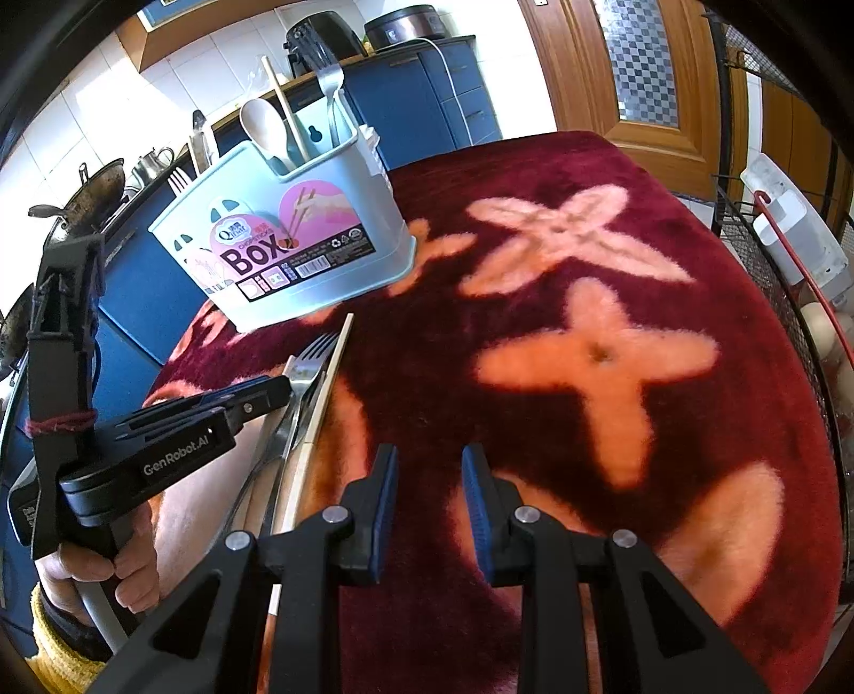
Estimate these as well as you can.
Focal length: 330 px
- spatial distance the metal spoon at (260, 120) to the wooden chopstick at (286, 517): 262 millimeters
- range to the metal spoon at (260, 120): 164 millimeters
